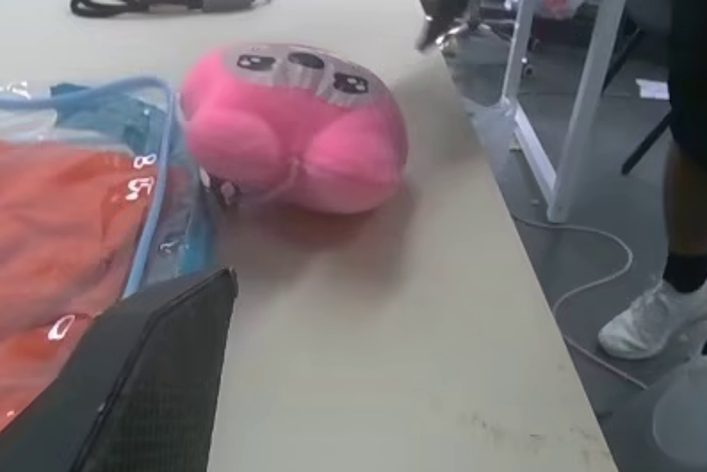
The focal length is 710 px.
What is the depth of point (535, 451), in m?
0.206
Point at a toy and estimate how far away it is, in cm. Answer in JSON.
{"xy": [294, 123], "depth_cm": 25.5}
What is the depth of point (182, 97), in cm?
26.9
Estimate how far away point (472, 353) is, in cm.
24.0
